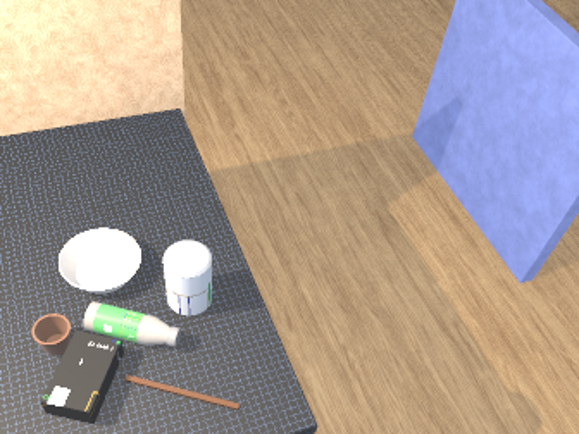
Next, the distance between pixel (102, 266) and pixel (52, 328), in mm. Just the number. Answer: 147
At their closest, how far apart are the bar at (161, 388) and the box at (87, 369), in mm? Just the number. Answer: 18
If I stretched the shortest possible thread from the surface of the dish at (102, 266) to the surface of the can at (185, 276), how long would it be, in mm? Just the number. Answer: 53
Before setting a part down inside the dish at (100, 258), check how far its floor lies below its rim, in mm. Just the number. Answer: 34
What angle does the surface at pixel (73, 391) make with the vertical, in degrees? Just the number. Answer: 90
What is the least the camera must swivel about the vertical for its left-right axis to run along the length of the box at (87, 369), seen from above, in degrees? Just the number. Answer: 79
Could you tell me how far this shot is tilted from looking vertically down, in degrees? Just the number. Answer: 43
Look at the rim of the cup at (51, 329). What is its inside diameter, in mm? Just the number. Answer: 47
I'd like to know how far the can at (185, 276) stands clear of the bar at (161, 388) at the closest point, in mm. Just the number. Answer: 126
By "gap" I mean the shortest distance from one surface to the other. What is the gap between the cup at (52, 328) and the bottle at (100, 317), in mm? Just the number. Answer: 20
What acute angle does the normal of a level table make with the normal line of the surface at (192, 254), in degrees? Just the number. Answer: 0
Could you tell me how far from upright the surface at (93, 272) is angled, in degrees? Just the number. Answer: 90
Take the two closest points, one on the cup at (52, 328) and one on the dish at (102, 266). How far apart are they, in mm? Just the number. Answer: 60
